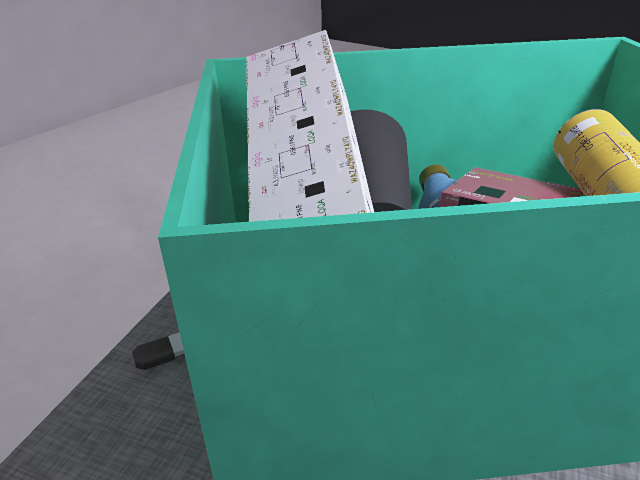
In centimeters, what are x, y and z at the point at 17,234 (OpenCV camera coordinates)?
(-119.4, -2.2, 213.9)

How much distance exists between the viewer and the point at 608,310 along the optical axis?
0.302 meters

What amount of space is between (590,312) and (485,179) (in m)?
0.175

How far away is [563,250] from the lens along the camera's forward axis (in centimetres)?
27.5

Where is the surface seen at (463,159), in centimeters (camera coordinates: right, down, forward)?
(15.1, -8.5, 57.0)

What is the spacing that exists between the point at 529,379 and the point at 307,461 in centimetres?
14.8

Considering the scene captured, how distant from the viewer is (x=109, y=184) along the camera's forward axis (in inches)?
97.55

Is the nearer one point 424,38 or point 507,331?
point 507,331

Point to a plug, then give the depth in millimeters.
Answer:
[158,351], 476 millimeters

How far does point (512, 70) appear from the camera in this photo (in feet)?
1.714

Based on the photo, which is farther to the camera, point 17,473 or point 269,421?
point 17,473

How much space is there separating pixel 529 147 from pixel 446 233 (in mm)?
360

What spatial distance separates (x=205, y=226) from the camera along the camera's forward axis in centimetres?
25.3

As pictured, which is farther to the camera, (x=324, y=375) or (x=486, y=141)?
(x=486, y=141)

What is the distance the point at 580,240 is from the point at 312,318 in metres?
0.141

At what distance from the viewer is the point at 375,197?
40.0cm

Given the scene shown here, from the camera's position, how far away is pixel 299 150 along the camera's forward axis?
339 millimetres

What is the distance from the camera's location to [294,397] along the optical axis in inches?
12.39
